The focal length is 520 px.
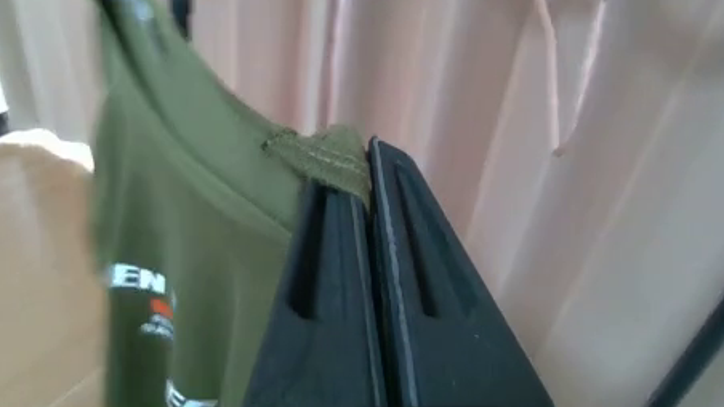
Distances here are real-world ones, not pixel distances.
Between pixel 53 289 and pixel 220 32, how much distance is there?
2.607 feet

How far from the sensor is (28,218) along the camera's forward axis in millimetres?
1409

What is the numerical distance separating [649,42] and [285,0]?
0.502 m

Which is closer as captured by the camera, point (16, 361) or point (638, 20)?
point (638, 20)

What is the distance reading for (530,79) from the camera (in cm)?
71.1

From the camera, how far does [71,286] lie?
49.52 inches

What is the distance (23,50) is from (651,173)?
1426mm

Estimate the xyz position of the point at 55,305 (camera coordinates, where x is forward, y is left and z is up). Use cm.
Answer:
(121.3, 75.0, -25.0)

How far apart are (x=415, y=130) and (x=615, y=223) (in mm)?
325

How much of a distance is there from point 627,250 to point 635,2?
0.361 metres

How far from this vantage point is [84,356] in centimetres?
112.3

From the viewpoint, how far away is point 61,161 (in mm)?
1577

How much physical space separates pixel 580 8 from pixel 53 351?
1.220 m

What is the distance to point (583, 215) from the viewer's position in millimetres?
791

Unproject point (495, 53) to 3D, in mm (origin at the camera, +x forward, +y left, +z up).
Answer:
(701, -178, 201)

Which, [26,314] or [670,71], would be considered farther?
[26,314]

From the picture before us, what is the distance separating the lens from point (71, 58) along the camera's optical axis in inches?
46.46

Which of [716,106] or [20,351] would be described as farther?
[20,351]

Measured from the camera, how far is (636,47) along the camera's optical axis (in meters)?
0.632

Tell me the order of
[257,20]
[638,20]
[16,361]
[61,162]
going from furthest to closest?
[61,162], [16,361], [257,20], [638,20]

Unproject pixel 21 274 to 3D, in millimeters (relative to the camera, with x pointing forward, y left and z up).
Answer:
(1267, 877, -185)

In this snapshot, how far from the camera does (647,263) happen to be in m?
0.788

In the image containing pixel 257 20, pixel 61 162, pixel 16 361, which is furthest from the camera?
pixel 61 162
